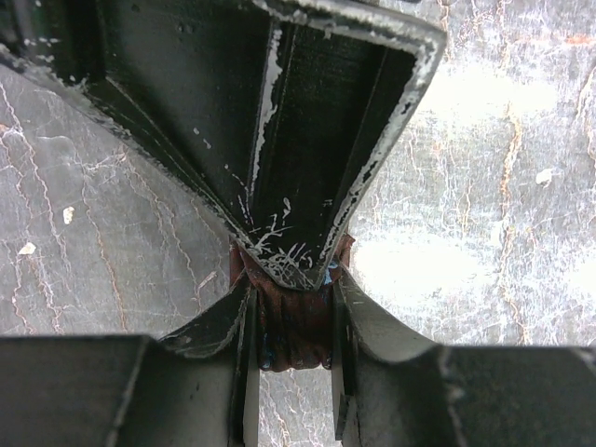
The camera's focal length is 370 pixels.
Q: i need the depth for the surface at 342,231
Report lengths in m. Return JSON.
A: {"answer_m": 0.099}
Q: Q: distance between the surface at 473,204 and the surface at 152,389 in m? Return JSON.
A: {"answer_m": 0.148}
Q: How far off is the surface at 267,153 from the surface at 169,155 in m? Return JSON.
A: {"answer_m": 0.022}
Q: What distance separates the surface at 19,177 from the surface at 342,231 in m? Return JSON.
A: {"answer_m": 0.145}
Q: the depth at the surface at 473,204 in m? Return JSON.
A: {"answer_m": 0.154}
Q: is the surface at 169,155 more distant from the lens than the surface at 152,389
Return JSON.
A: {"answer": true}
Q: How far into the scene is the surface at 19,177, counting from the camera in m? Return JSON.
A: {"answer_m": 0.155}
